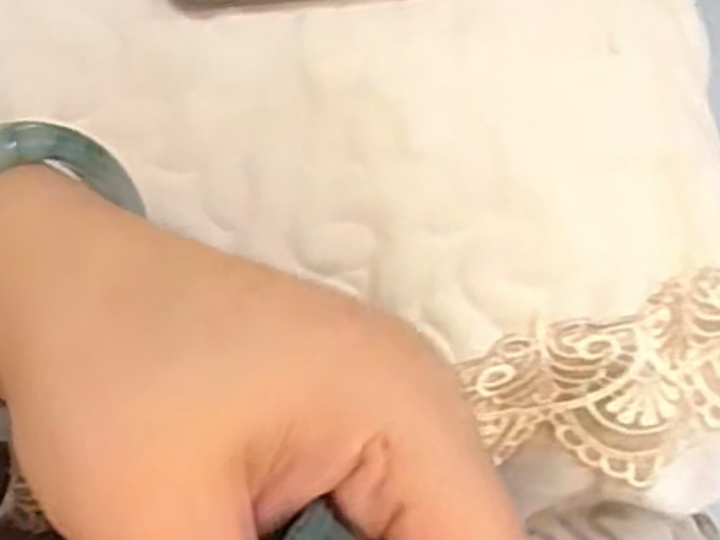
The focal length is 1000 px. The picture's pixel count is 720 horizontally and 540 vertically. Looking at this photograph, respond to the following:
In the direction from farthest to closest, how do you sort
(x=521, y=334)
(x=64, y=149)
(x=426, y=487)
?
(x=521, y=334), (x=64, y=149), (x=426, y=487)

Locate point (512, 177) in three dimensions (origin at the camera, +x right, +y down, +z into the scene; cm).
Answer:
(6.2, -3.9, 42.7)

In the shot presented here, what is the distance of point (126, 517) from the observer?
0.165 meters

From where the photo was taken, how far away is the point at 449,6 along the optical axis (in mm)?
424

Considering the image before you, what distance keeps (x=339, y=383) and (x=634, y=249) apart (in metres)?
0.305

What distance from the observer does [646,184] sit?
17.76 inches

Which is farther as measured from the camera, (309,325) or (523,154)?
(523,154)

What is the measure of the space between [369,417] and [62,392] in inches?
2.10

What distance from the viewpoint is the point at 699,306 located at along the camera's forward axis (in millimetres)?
491

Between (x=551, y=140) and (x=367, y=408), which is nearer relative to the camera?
(x=367, y=408)

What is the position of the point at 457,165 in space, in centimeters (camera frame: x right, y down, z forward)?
(3.9, -4.3, 42.0)

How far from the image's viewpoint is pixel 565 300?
44.2 cm

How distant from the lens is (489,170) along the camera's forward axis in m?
0.424

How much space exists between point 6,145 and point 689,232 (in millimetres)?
338

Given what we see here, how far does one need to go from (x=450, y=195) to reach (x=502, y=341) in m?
0.068

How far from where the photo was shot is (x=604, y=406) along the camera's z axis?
475mm

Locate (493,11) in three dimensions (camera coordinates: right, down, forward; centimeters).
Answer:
(5.5, -10.9, 42.9)

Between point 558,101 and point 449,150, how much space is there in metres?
0.052

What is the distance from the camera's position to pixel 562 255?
437 millimetres

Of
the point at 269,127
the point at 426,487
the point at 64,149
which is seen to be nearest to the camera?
the point at 426,487

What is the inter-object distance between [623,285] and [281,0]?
19.0cm

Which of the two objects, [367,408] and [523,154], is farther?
[523,154]

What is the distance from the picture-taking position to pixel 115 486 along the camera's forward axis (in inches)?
6.55
